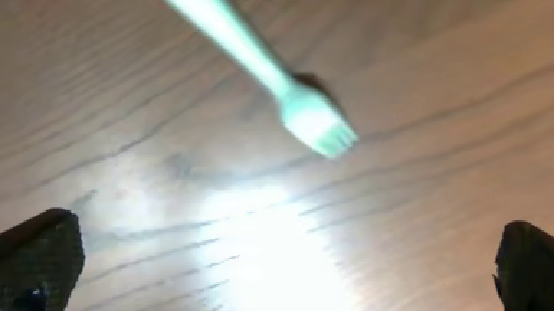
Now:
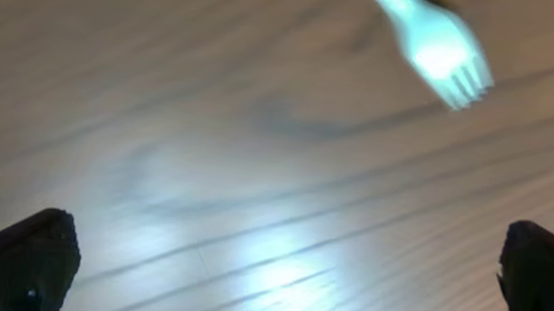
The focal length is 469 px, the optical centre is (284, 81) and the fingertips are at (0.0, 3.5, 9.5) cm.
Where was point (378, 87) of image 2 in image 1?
[268, 144]
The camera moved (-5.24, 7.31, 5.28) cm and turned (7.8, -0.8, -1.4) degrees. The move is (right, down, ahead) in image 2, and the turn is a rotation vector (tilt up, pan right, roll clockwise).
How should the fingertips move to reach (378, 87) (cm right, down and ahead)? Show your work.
Match in image 1: (268, 144)
Lens distortion: small
With the camera's turn undone = (268, 144) rotated by (-7.8, 0.8, 1.4) degrees = (272, 210)
Parallax in y = 210 - 87 = 123 px
Pixels from centre = 210 - 81 = 129 px
Depth = (focal length · move down - pixels from centre · move ahead) / parallax = (469 · 7.31 - 129 · 5.28) / 123 = (3428.39 - 681.12) / 123 = 2747.27 / 123 = 22.3 cm
Right of the camera = (x - centre x) · depth / focal length = (378 - 284) · 22.3 / 469 = 4.5 cm
Down from the camera = (y - centre y) · depth / focal length = (87 - 81) · 22.3 / 469 = 0.3 cm
From the fingertips = (right, down, depth) - fingertips = (4.5, 0.3, 22.3) - (0.0, 3.5, 9.5) = (4.5, -3.2, 12.8) cm
Would closing now pinch that exact spot? no
